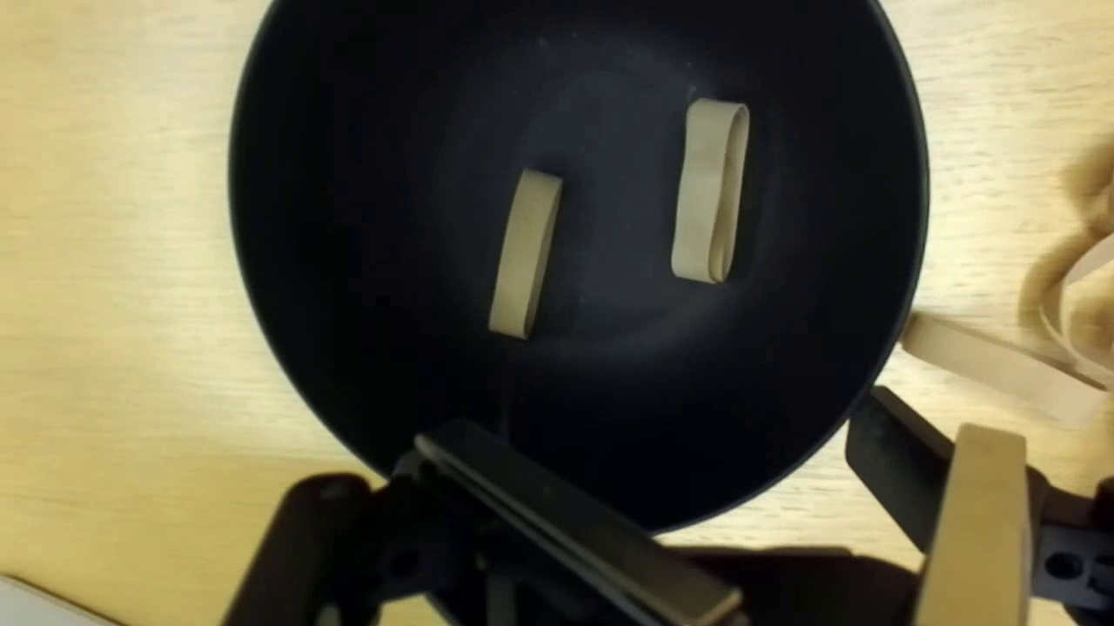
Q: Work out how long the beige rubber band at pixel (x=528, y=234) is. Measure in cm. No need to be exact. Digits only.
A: 5
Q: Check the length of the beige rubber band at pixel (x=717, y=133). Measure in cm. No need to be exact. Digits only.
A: 5
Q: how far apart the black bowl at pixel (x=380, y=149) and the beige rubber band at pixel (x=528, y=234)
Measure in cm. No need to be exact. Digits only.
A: 5
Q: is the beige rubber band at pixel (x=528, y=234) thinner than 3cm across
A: Yes
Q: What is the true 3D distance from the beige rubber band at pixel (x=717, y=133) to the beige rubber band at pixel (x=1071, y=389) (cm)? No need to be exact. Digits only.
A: 13
